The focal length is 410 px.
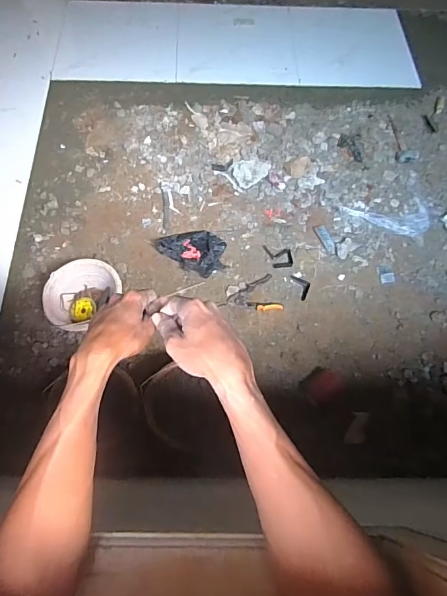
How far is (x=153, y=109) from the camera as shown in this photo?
5.760ft

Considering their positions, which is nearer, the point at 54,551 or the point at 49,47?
the point at 54,551

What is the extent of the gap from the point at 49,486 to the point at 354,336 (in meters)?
1.316

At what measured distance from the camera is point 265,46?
185.3 cm

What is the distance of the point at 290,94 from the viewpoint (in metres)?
1.832

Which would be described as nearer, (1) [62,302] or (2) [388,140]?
(1) [62,302]

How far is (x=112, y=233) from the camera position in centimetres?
154.5

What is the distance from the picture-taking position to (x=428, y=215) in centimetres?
167.6

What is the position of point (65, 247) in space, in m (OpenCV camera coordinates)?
(-0.611, -0.199, 1.498)

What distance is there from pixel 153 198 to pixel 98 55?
2.685ft

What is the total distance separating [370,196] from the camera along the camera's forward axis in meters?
1.723

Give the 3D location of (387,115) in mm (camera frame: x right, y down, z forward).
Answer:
(747, -854, 1846)

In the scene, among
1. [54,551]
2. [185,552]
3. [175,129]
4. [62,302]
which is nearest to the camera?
[54,551]

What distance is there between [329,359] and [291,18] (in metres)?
1.640

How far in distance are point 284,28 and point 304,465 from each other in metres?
2.096

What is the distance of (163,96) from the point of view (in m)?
1.776

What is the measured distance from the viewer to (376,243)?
1.636m

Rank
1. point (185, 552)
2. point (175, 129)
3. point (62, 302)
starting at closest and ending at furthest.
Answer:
point (185, 552) < point (62, 302) < point (175, 129)

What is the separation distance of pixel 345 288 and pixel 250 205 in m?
0.496

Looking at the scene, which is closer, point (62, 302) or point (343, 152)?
point (62, 302)

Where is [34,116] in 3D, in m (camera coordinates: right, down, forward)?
(-0.822, -0.791, 1.625)

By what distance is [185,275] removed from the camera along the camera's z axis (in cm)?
153.9

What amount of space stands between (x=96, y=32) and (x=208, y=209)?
1.106 m
